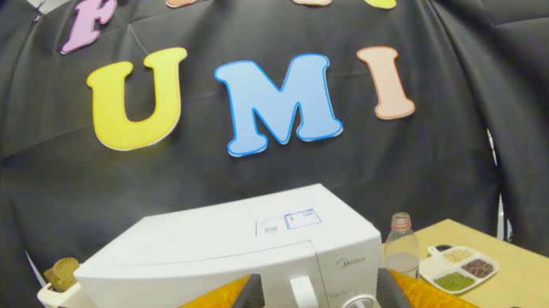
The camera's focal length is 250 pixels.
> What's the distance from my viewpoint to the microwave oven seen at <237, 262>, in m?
The microwave oven seen at <237, 262> sits about 0.249 m away.
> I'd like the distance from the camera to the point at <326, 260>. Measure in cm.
23.9 cm from the camera.
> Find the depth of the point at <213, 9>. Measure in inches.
Maybe 28.6 in.
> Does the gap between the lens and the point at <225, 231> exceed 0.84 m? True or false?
False.
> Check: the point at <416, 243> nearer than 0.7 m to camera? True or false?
True.
